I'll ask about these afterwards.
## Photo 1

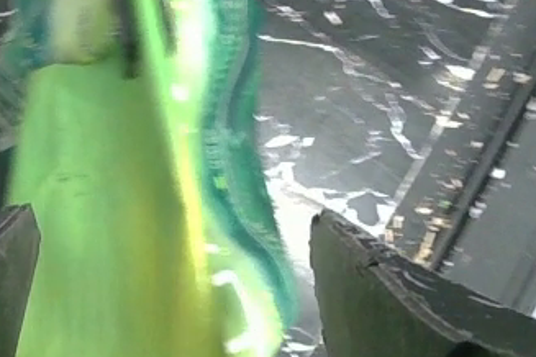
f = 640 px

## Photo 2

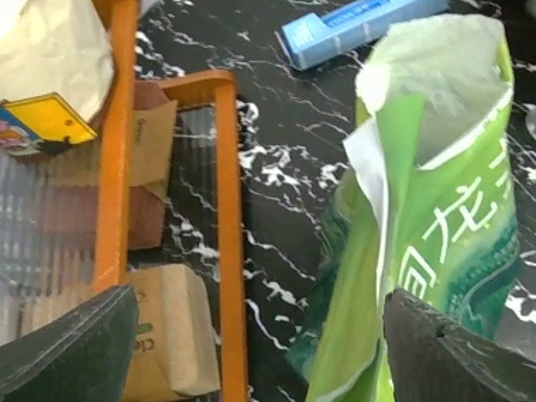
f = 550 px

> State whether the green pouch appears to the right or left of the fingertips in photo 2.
right
